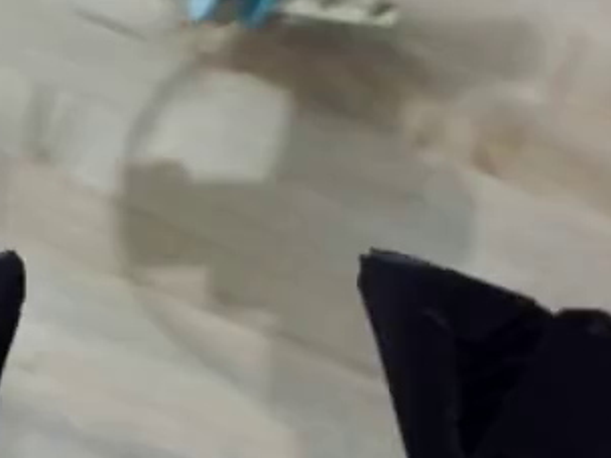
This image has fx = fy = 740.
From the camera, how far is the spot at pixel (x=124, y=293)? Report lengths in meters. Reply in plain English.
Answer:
The spot at pixel (x=124, y=293) sits 0.426m from the camera.
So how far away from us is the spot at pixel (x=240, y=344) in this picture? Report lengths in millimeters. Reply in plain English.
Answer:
The distance from the camera to the spot at pixel (x=240, y=344) is 439mm.
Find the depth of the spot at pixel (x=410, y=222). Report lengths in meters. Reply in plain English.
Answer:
The estimated depth of the spot at pixel (x=410, y=222) from the camera is 0.438m.
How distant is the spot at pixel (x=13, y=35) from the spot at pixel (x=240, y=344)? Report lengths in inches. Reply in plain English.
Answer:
The direct distance between the spot at pixel (x=240, y=344) and the spot at pixel (x=13, y=35) works out to 8.7in.
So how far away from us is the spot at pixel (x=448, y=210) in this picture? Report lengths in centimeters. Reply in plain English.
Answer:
The spot at pixel (x=448, y=210) is at a depth of 44.0cm.
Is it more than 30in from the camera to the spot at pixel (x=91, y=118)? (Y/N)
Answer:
N
